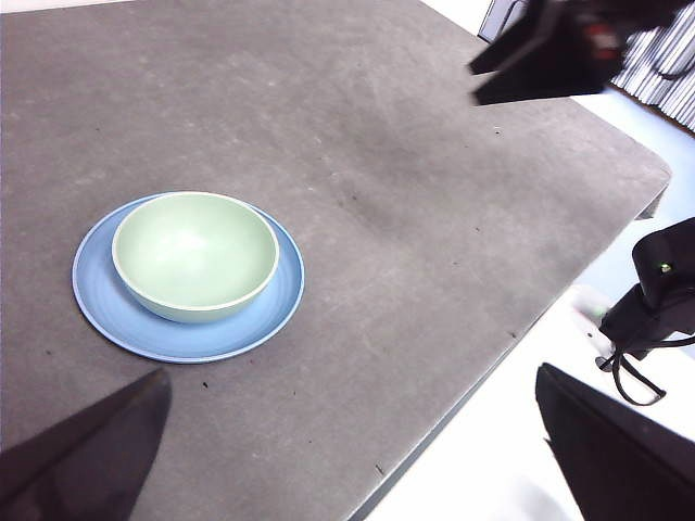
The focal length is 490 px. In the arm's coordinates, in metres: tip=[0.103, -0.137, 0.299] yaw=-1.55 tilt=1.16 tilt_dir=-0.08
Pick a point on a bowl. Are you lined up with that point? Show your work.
Bowl: pixel (196, 254)
Where the gripper would land if lowered vertically: below the picture
Offset right in the picture ~ -0.104 m
Offset up in the picture ~ 0.289 m
Picture right, in the arm's axes = (cos(yaw), sin(yaw)) = (cos(-1.55), sin(-1.55)) = (0.021, -1.000)
Picture up, in the arm's axes = (-sin(yaw), cos(yaw)) = (1.000, 0.021)
Move = offset right * picture right + offset up * picture up = -0.104 * (0.021, -1.000) + 0.289 * (1.000, 0.021) = (0.287, 0.110) m
Goal = tip + move = (0.103, -0.137) + (0.287, 0.110) = (0.390, -0.027) m
Distance to move = sqrt(0.287**2 + 0.110**2) = 0.307 m
Lined up (within 0.02 m)? 0.307 >= 0.02, so no
